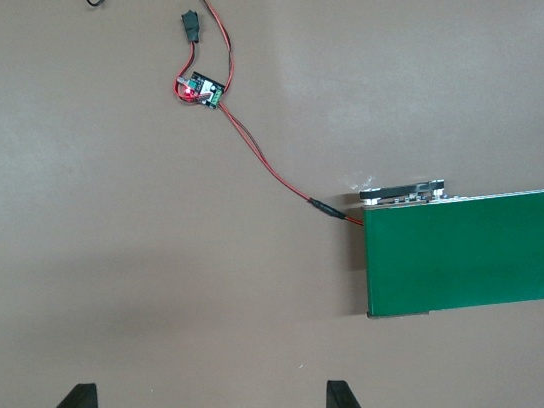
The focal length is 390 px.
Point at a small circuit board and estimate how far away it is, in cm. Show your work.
Pixel: (210, 90)
Edges: (187, 81), (219, 97)
Size in pixels = √((219 − 187)² + (97 − 81)²) = 36 px
Real size ≈ 5.0 cm
Distance from the camera = focal length × real size / size in pixels = 390 × 5.0 / 36 = 54.2 cm
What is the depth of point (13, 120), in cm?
56.4
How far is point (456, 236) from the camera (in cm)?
51.0
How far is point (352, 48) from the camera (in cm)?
53.5
